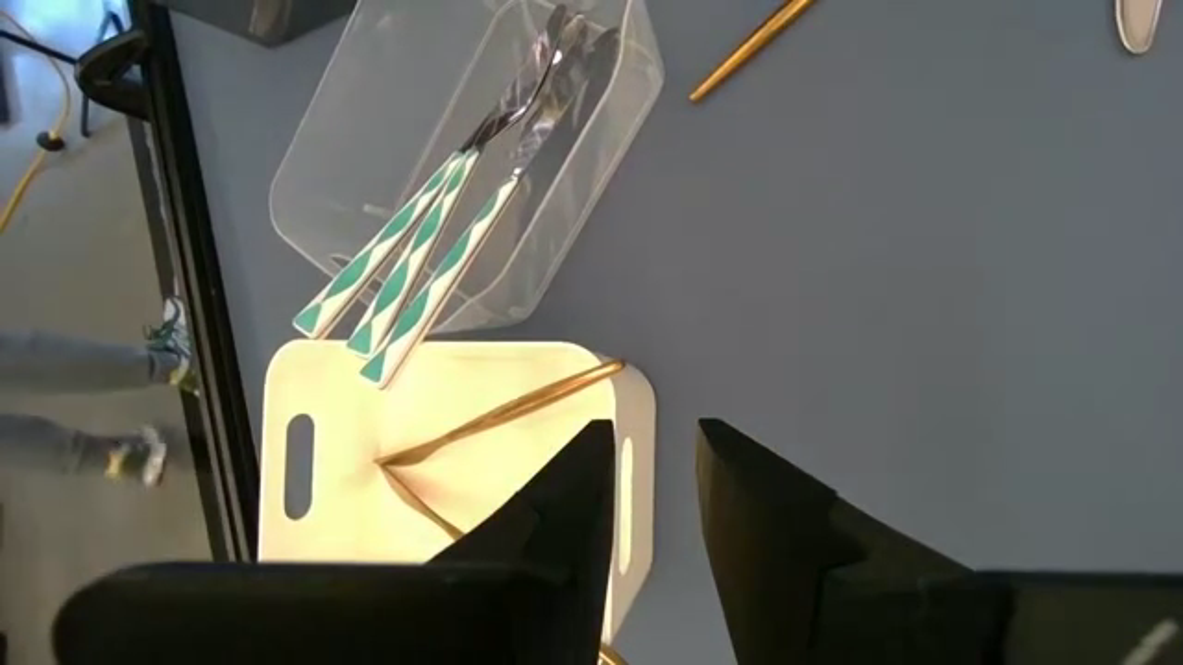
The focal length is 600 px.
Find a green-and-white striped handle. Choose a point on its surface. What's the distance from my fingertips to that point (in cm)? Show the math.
Where the fingertips would meet: at (651, 443), depth ≈ 11.0 cm
Green-and-white striped handle: at (318, 316), depth ≈ 27.5 cm
Forward = object depth − fingertip depth = 27.5 − 11.0 = 16.5 cm
Right of the fingertips ≈ -13.8 cm
Down from the fingertips ≈ -2.9 cm
Straight-line distance = √(forward² + right² + down²) = √(16.5² + (-13.8)² + (-2.9)²) = 21.7 cm
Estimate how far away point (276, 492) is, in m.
0.31
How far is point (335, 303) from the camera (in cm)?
27.7
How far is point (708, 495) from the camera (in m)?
0.09
